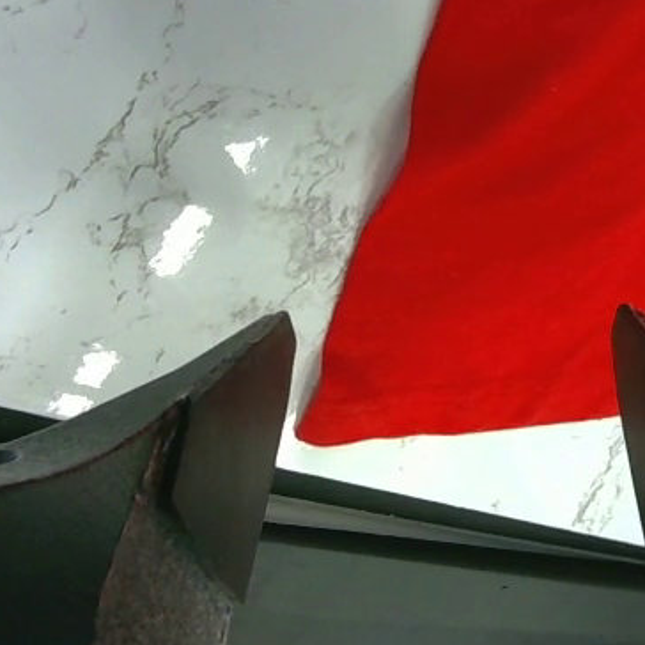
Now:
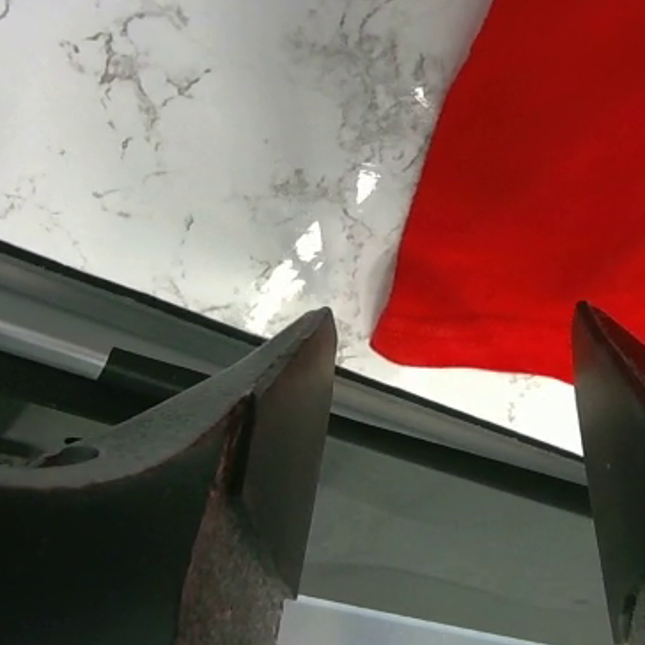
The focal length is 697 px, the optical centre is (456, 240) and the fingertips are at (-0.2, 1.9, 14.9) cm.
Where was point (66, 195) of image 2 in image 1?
[56, 348]
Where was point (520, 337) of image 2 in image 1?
[410, 404]
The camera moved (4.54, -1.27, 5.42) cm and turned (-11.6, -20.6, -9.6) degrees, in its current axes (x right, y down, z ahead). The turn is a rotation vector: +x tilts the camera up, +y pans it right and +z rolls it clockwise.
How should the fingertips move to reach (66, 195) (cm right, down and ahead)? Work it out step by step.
In image 1: (56, 348)
Lens distortion: small
Without the rotation = (56, 348) rotated by (11.6, 20.6, 9.6) degrees = (343, 161)
Parallax in x = 343 - 66 = 277 px
Pixels from centre = 343 - 456 = -113 px
Depth = (focal length · move right - pixels from centre · move ahead) / parallax = (697 · 4.54 - (-113) · 5.42) / 277 = (3164.38 - (-612.46)) / 277 = 3776.84 / 277 = 13.6 cm
Right of the camera = (x - centre x) · depth / focal length = (66 - 456) · 13.6 / 697 = -7.6 cm
Down from the camera = (y - centre y) · depth / focal length = (195 - 240) · 13.6 / 697 = -0.9 cm
From the fingertips = (right, down, depth) - fingertips = (-7.6, -0.9, 13.6) - (-0.2, 1.9, 14.9) = (-7.4, -2.8, -1.3) cm
Between the fingers? no
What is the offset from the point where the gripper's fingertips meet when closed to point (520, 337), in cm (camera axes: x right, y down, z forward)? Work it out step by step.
In image 1: (410, 404)
Lens distortion: small
Without the rotation = (410, 404) rotated by (11.6, 20.6, 9.6) degrees = (649, 274)
Parallax in x = 649 - 520 = 129 px
Pixels from centre = 649 - 456 = 193 px
Depth = (focal length · move right - pixels from centre · move ahead) / parallax = (697 · 4.54 - 193 · 5.42) / 129 = (3164.38 - 1046.06) / 129 = 2118.32 / 129 = 16.4 cm
Right of the camera = (x - centre x) · depth / focal length = (520 - 456) · 16.4 / 697 = 1.5 cm
Down from the camera = (y - centre y) · depth / focal length = (337 - 240) · 16.4 / 697 = 2.3 cm
From the fingertips = (right, down, depth) - fingertips = (1.5, 2.3, 16.4) - (-0.2, 1.9, 14.9) = (1.7, 0.4, 1.5) cm
Between the fingers? maybe
